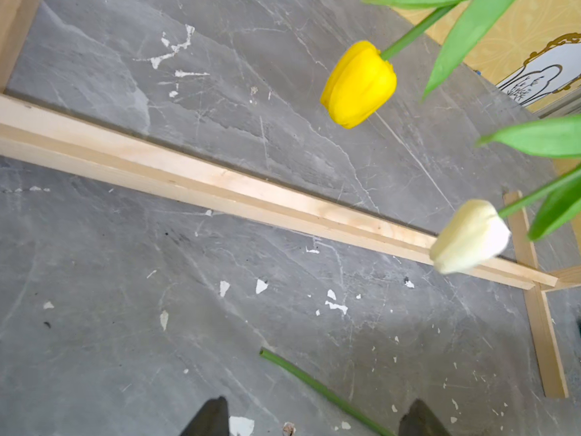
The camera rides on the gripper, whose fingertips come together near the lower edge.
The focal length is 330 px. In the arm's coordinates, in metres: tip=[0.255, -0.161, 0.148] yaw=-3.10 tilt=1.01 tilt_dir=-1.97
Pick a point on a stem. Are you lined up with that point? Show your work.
Stem: pixel (265, 353)
Where the gripper would land if lowered straight down: (183, 398)
Error right in the picture ≈ 0.052 m
Error up in the picture ≈ 0.026 m
Picture right, in the arm's axes = (cos(yaw), sin(yaw)) = (cos(-3.10), sin(-3.10)) = (-0.999, -0.042)
Picture up, in the arm's axes = (-sin(yaw), cos(yaw)) = (0.042, -0.999)
Move = error right × picture right + error up × picture up = 0.052 × (-0.999, -0.042) + 0.026 × (0.042, -0.999) = (-0.051, -0.028) m
Goal = tip + move = (0.255, -0.161) + (-0.051, -0.028) = (0.204, -0.189) m
Distance to move = √((-0.051)² + (-0.028)²) = 0.058 m
Lined up (within 0.02 m)? 0.058 ≥ 0.02, so no
